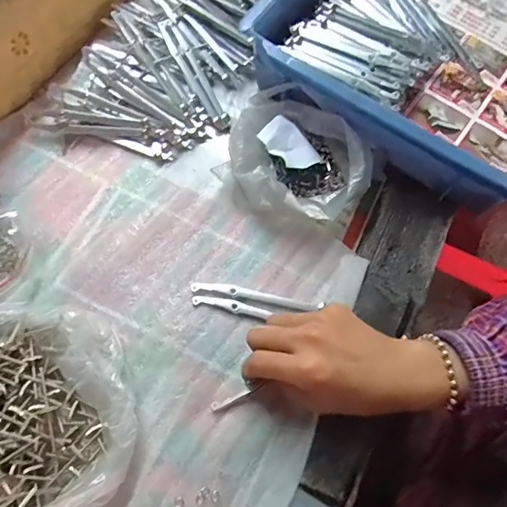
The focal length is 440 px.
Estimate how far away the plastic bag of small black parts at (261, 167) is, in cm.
41.0
